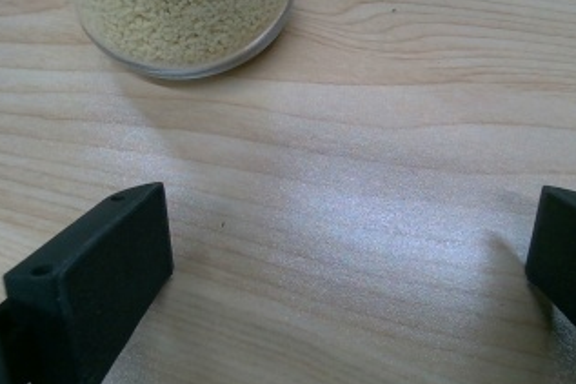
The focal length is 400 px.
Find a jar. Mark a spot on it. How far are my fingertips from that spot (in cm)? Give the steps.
Where the fingertips would meet: pixel (344, 201), depth ≈ 11.2 cm
Jar: pixel (175, 8), depth ≈ 8.2 cm
Forward = object depth - fingertip depth = 8.2 - 11.2 = -3.0 cm
Right of the fingertips ≈ -3.8 cm
Down from the fingertips ≈ -4.3 cm
Distance = sqrt(forward^2 + right^2 + down^2) = sqrt((-3.0)^2 + (-3.8)^2 + (-4.3)^2) = 6.5 cm
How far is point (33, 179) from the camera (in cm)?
9.1
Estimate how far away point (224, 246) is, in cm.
8.4
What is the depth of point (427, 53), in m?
0.112
